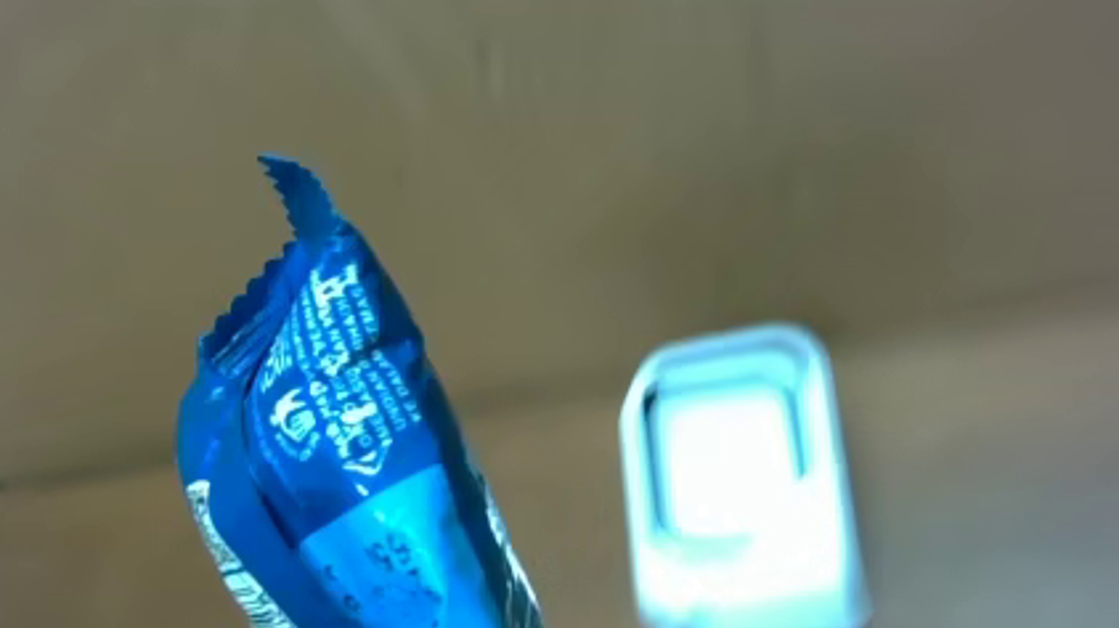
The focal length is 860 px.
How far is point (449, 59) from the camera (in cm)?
34.3
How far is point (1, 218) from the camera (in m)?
0.464
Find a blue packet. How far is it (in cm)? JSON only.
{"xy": [338, 486], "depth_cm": 8.6}
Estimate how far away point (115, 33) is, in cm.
35.4
